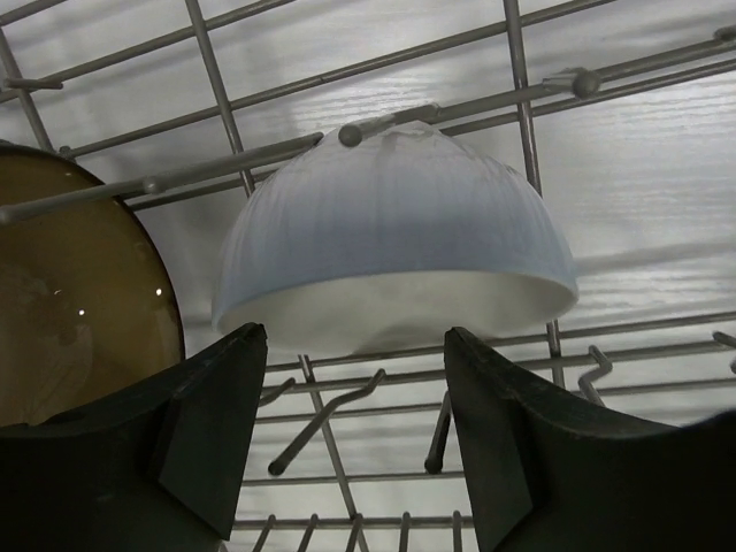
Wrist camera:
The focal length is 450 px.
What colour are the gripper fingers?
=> The gripper fingers are black.
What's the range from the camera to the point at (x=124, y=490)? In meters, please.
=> approx. 0.066 m
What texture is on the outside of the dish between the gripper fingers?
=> It has fine ribs running down its sides.
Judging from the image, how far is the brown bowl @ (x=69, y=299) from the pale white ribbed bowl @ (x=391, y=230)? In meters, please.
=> approx. 0.145 m
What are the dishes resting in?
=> A wire dish rack
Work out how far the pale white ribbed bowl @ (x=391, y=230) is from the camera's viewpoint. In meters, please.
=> approx. 0.101 m
